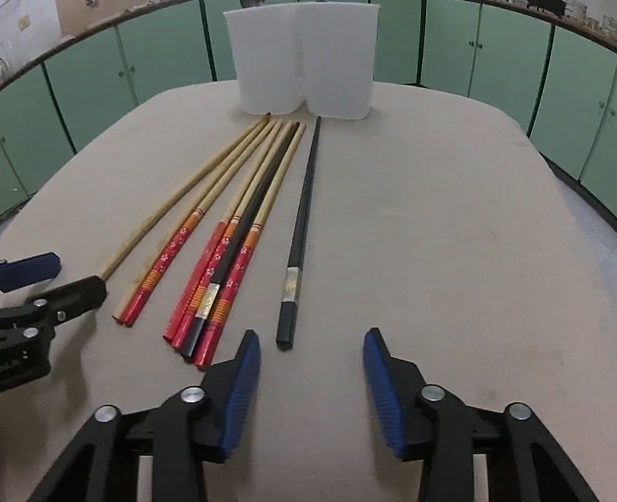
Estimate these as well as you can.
Quick check: how far is the spot at pixel (412, 269) from the spot at pixel (133, 130) in centimetres? Digits only.
38
Say which is nearer to the lens: the spot at pixel (364, 129) or the spot at pixel (133, 130).
spot at pixel (364, 129)
Tell me: the spot at pixel (477, 286) or the spot at pixel (177, 43), which is nearer the camera?
spot at pixel (477, 286)
What distance separates the spot at pixel (160, 43) from the spot at pixel (215, 402) in centimetres? Digits only.
164
When you look at this picture and think about how far things are from the camera, which would you say is nearer, the spot at pixel (160, 43) or the spot at pixel (412, 269)?
spot at pixel (412, 269)
